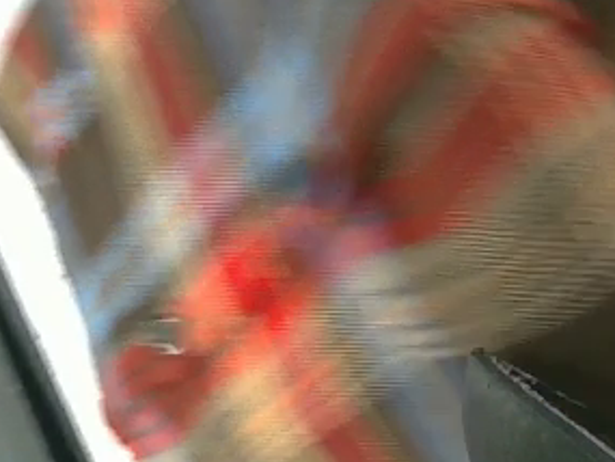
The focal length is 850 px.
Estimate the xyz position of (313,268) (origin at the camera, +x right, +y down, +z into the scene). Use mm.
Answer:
(1, 9, 204)

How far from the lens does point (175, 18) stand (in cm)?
23.2

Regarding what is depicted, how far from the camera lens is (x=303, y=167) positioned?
204 mm

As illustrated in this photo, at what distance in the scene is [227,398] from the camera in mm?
227

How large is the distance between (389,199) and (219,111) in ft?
0.194

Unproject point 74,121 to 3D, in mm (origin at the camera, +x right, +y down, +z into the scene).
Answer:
(-77, -36, 275)

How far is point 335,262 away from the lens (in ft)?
0.654

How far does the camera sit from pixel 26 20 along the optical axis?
0.293 m

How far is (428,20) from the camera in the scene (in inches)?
6.83

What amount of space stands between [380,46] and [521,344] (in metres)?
0.068

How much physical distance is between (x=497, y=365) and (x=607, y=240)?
0.033 metres

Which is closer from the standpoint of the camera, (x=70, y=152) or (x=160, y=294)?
(x=160, y=294)

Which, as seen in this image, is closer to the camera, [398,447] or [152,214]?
[398,447]

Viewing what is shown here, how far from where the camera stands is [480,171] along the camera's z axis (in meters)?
0.169

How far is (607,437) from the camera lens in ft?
0.353

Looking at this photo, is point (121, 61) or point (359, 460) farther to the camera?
point (121, 61)

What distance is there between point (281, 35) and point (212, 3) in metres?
0.028

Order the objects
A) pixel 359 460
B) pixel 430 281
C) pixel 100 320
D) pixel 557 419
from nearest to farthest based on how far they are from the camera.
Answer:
pixel 557 419 → pixel 430 281 → pixel 359 460 → pixel 100 320

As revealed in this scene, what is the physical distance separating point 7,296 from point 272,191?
0.249 metres

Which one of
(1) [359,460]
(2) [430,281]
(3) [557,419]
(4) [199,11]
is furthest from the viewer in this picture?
(4) [199,11]

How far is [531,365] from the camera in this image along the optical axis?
0.167 meters

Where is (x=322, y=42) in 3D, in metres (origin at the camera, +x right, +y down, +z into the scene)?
(0.003, -0.044, 0.198)

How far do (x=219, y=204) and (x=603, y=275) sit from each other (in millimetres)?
102
